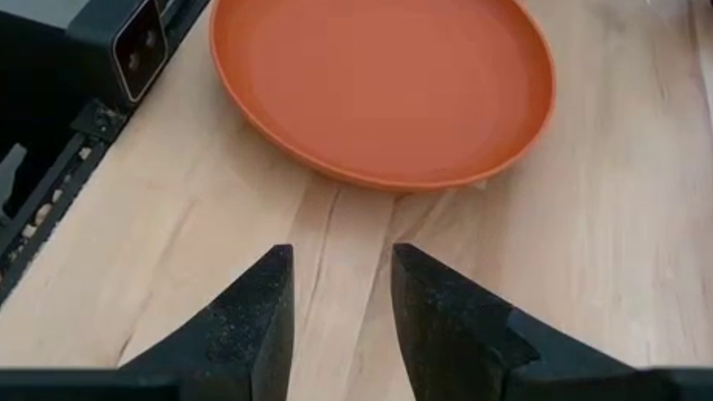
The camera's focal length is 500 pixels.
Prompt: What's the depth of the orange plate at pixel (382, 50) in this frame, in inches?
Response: 11.9 inches.

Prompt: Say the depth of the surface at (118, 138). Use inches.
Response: It's 9.6 inches away.

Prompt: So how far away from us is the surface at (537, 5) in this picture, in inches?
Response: The surface at (537, 5) sits about 14.7 inches away.

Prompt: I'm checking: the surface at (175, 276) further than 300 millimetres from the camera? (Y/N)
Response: N.

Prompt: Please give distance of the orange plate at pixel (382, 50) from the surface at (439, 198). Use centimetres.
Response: Around 10.0 centimetres.

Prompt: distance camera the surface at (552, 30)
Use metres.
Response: The depth is 0.361 metres.

